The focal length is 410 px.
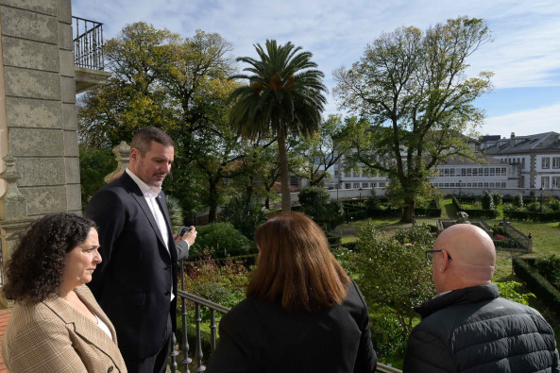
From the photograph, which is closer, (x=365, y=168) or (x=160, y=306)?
(x=160, y=306)

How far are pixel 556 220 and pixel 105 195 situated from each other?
3688 centimetres

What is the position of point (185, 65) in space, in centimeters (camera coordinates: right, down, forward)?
(-583, -748, 2519)

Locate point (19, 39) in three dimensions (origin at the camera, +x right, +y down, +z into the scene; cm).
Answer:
(-434, -246, 682)

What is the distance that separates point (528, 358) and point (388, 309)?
8.96 metres

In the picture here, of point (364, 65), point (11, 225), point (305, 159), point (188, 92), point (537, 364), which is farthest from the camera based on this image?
point (305, 159)

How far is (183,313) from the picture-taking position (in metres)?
3.45

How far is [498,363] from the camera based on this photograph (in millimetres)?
1667

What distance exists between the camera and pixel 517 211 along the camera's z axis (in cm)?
3295

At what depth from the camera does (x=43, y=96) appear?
23.0 ft

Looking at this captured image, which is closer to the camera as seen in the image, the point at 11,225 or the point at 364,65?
the point at 11,225

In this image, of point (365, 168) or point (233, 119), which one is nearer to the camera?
point (233, 119)

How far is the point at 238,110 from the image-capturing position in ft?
67.9

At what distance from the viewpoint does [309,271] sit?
1595mm

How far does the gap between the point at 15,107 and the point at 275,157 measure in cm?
2397

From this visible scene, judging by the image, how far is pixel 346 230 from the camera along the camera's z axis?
28367mm

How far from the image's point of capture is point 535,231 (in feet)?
89.8

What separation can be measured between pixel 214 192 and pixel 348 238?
9440 mm

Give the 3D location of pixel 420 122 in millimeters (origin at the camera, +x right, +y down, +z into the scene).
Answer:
(10439, -4764, 30010)

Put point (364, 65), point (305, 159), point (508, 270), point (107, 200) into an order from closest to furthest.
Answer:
point (107, 200)
point (508, 270)
point (364, 65)
point (305, 159)

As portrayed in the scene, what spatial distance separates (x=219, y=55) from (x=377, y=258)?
21.4 meters

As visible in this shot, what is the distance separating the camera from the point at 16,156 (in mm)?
6822

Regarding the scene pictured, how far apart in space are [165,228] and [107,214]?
0.50 meters
